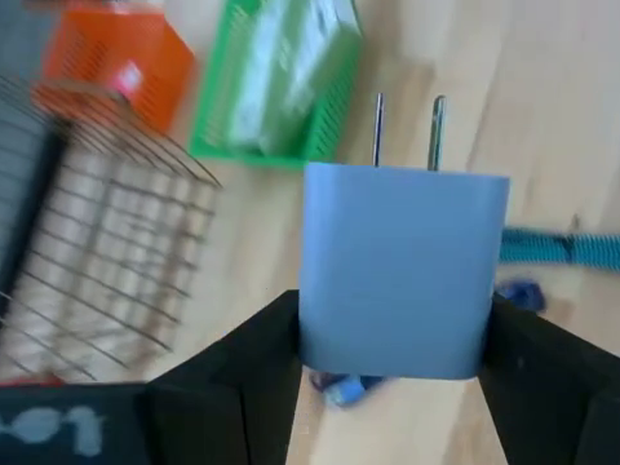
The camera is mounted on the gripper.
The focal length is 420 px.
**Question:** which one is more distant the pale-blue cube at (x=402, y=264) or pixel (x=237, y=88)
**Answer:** Pixel (x=237, y=88) lies farther out.

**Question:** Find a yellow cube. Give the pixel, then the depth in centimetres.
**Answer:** There isn't a yellow cube in this view.

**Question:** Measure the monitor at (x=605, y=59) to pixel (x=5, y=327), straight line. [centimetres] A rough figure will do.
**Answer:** There isn't a monitor in this view.

